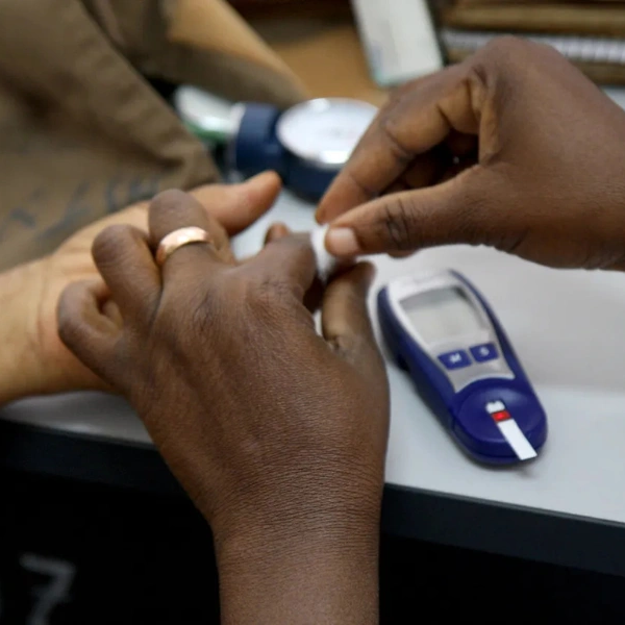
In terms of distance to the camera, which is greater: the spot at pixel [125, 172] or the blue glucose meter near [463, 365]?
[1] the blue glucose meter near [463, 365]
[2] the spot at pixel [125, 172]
2
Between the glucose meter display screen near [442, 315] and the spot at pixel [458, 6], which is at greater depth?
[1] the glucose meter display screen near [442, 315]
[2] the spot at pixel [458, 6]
2
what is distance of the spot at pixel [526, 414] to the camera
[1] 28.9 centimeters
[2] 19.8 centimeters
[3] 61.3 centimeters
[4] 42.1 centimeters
4
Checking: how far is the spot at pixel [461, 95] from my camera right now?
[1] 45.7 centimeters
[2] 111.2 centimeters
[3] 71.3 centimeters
1
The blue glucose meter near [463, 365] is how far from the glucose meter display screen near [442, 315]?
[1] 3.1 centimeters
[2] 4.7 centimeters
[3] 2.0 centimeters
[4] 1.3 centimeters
1
